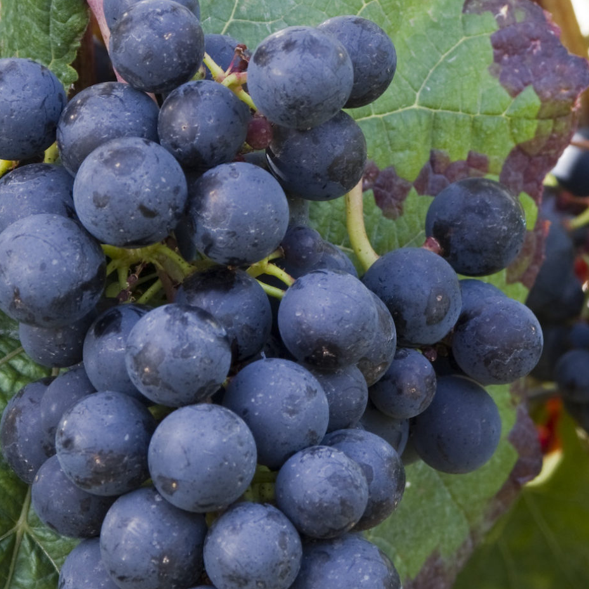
Input: Which one is deeper in the image, the grape stem at x=358, y=229 or the grape cluster at x=218, y=342?
Output: the grape stem
